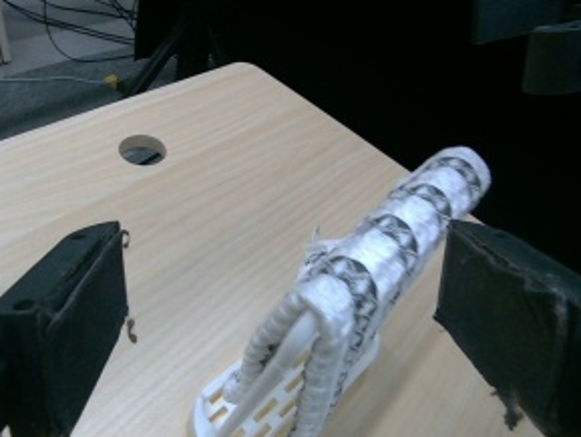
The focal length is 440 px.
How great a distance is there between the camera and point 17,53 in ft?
4.80

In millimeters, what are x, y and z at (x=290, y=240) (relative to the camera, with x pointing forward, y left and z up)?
(423, 1, -21)

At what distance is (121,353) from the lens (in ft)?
1.00

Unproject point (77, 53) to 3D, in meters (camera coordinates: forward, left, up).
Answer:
(1.564, 0.803, 0.622)

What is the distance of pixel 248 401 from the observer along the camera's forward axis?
0.19 m

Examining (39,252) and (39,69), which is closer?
(39,252)

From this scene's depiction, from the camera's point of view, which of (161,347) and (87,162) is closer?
(161,347)

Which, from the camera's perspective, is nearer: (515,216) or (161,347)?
(161,347)

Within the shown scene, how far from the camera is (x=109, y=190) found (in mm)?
400

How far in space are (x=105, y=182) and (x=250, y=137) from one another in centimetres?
17.8

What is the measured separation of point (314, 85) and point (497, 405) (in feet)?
3.55

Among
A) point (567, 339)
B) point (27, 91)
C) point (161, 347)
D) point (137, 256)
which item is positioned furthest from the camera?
point (27, 91)

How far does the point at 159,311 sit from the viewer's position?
335mm

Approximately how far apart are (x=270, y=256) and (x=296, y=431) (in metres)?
0.22

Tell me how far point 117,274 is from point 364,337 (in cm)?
11.8

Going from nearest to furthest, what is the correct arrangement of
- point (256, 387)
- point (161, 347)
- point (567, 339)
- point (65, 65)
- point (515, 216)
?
point (567, 339), point (256, 387), point (161, 347), point (515, 216), point (65, 65)

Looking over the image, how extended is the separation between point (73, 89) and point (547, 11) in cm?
152.3

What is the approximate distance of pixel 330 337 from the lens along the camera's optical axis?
0.480ft

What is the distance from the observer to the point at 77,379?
0.07 m

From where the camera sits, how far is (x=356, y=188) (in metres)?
0.50

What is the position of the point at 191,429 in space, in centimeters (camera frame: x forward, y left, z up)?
(27.3, 6.3, -13.4)

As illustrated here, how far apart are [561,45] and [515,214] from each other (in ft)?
3.30

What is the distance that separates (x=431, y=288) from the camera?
1.418ft
